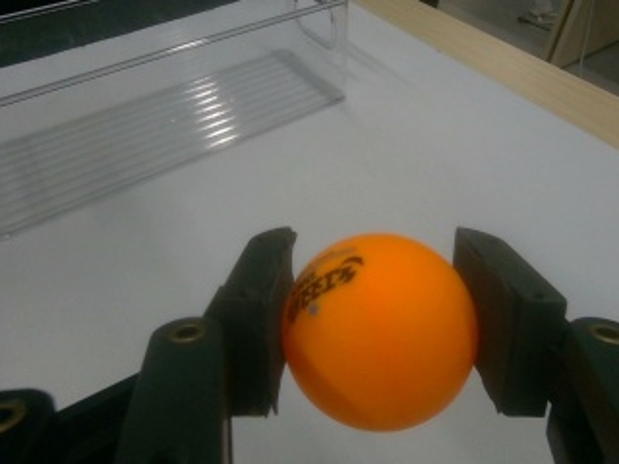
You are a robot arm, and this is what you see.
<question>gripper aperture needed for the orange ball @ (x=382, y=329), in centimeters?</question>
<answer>Probably around 3.6 centimeters.</answer>
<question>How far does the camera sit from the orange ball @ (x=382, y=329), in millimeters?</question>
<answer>About 69 millimeters from the camera.</answer>
